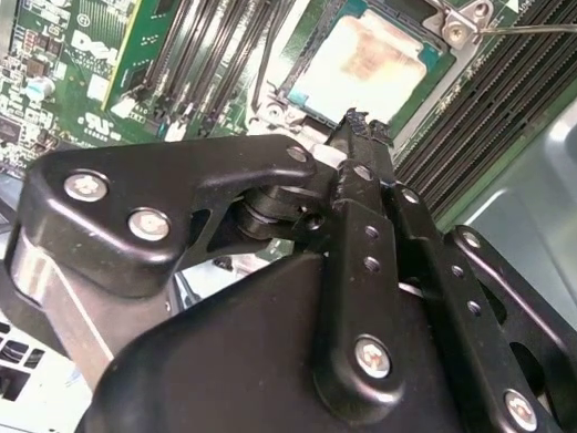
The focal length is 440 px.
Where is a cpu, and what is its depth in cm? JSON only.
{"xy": [358, 71], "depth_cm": 18.3}
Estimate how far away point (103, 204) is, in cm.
6.8
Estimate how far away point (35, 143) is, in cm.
21.5
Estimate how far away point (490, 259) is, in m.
0.113
